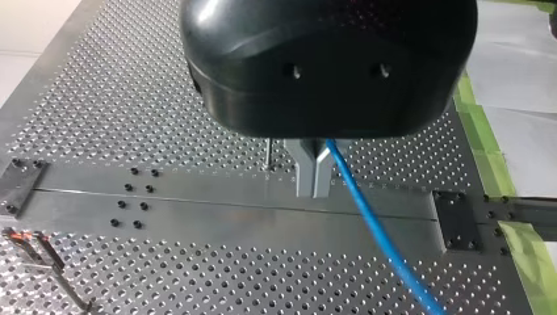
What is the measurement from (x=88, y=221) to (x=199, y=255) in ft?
0.519

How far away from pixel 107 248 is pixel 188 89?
328 millimetres

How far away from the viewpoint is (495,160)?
65.4 centimetres

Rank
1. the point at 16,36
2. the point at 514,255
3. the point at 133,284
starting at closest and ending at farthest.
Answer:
1. the point at 133,284
2. the point at 514,255
3. the point at 16,36

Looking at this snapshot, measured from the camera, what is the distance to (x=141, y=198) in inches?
22.28

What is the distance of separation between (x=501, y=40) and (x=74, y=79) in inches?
35.10

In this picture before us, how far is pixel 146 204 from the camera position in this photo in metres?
0.558

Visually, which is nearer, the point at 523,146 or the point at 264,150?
the point at 264,150

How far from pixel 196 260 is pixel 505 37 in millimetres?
841

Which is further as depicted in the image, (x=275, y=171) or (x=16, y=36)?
(x=16, y=36)

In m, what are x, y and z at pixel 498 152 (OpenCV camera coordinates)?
(0.357, -0.028, 0.665)

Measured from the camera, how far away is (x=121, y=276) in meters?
0.491

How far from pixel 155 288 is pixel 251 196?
178mm

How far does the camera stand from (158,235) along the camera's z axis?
0.530m

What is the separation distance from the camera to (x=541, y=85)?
2.615ft

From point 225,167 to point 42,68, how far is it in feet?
1.361

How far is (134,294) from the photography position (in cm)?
47.8

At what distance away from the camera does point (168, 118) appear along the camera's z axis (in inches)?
26.46

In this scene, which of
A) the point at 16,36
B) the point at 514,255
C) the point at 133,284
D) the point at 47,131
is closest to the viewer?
the point at 133,284

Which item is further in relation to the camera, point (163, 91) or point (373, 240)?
point (163, 91)

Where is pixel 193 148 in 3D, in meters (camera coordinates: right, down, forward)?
(-0.141, -0.033, 0.633)

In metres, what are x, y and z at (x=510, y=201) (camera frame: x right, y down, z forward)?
(0.341, 0.047, 0.600)

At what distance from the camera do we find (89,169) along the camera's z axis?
593 millimetres
